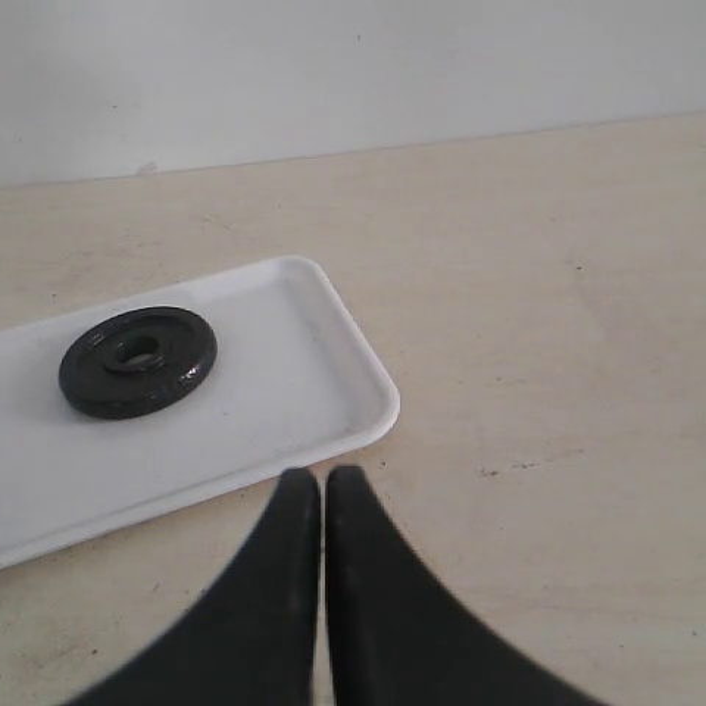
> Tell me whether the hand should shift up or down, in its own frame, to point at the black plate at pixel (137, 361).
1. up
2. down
2
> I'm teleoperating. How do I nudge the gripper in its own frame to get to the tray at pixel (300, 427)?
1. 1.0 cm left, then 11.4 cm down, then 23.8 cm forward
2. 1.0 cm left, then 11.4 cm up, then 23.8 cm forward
1
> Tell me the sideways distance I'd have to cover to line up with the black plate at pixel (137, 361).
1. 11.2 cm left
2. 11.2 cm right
1
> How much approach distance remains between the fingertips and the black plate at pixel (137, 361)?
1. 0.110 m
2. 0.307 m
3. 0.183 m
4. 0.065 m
2
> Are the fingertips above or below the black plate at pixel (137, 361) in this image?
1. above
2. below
2
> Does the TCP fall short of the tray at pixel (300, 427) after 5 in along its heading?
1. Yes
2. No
1
